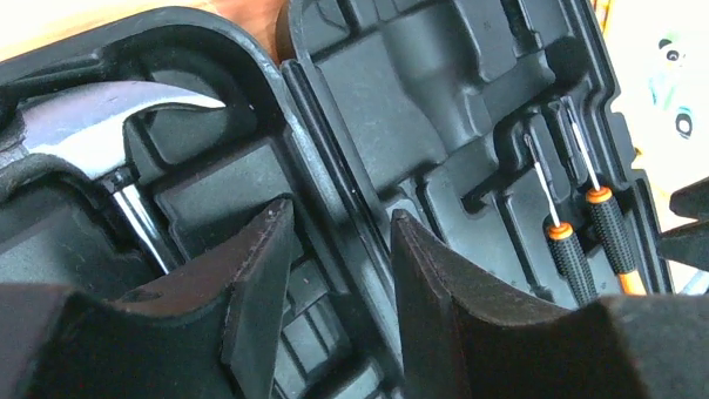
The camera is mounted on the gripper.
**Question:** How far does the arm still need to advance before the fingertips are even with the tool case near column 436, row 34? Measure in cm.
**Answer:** 7.9 centimeters or so.

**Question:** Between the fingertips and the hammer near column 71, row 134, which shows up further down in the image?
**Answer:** In the image, the fingertips appear further down.

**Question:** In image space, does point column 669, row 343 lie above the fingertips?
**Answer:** No.

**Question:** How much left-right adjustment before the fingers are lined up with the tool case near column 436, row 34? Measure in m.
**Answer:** Close to 0.038 meters to the right.

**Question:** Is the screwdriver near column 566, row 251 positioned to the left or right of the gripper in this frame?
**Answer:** Right, judging by the image.

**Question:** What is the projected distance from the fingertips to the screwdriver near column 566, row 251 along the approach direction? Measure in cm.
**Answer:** Roughly 2.2 centimeters ahead of the tips.

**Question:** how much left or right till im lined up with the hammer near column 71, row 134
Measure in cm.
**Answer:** 7.0 centimeters to the left, roughly.

